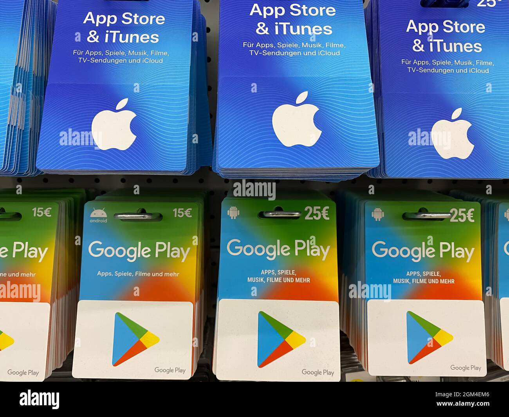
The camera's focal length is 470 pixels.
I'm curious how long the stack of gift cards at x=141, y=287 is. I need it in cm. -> I'd put the stack of gift cards at x=141, y=287 at 13.4 cm.
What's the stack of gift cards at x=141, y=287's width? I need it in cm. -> It measures about 8.8 cm.
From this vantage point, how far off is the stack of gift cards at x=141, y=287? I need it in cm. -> 33.5 cm from the camera.
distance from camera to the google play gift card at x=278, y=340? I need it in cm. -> 32.8 cm from the camera.
